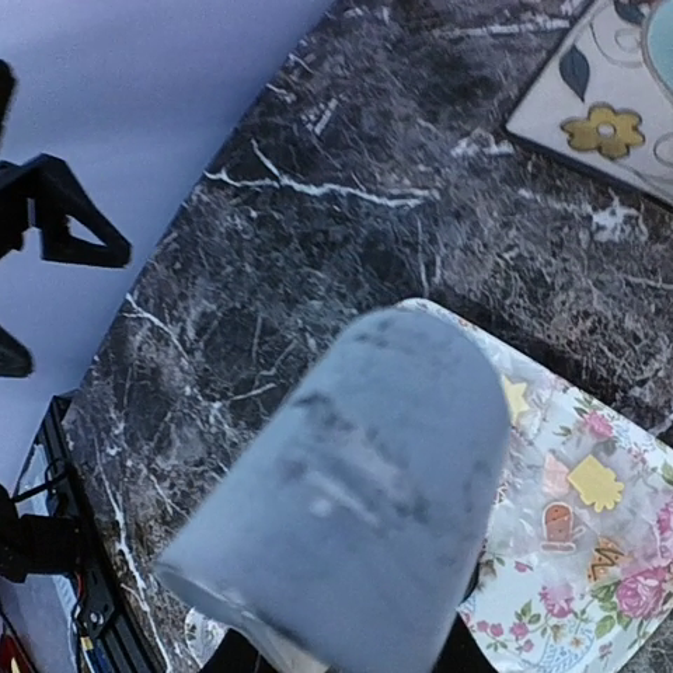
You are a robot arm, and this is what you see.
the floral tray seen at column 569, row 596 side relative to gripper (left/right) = Right.
